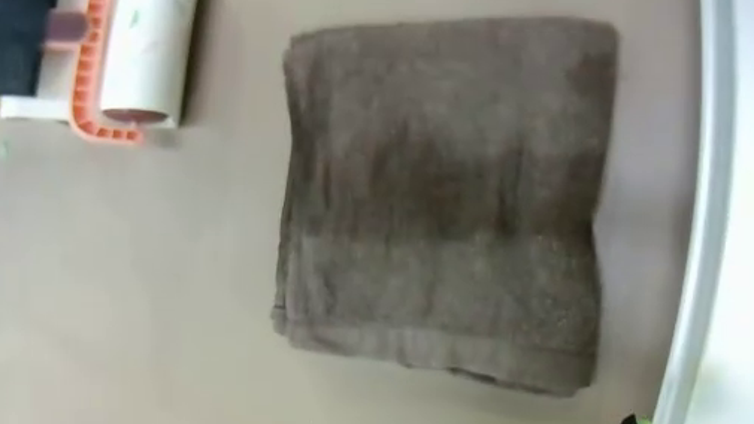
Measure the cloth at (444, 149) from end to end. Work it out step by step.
Physical span ≈ 15.6 cm
Edge pixels: (430, 369), (453, 20)
Apparent span = √((453 - 430)² + (369 - 20)²) = 350 px
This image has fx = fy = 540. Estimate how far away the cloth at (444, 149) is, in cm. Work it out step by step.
Depth = focal length · physical span / apparent span = 540 · 15.6 / 350 = 24.1 cm
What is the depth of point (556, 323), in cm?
20.7
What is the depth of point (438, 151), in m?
0.23
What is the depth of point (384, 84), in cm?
23.8
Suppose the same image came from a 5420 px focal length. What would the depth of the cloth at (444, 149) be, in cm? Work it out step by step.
Depth = focal length · physical span / apparent span = 5420 · 15.6 / 350 = 241.6 cm
